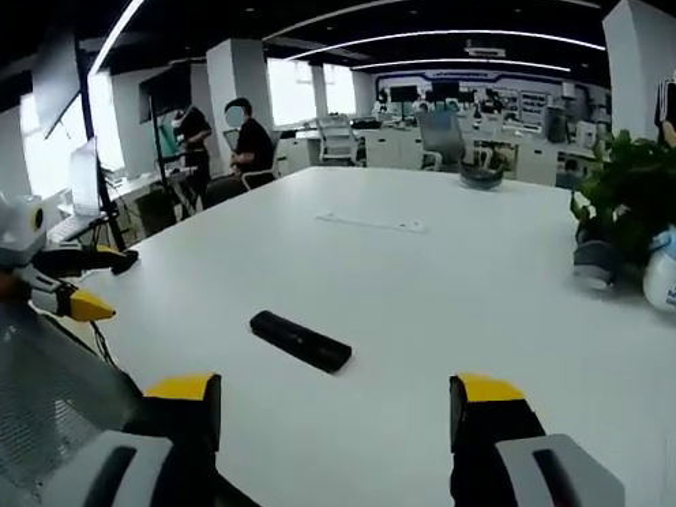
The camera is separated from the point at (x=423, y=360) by 0.32 metres.
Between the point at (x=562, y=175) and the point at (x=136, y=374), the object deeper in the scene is the point at (x=562, y=175).
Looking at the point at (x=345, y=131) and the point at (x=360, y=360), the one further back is the point at (x=345, y=131).
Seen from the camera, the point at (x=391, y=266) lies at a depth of 0.52 metres.
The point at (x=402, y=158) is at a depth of 2.64 metres.
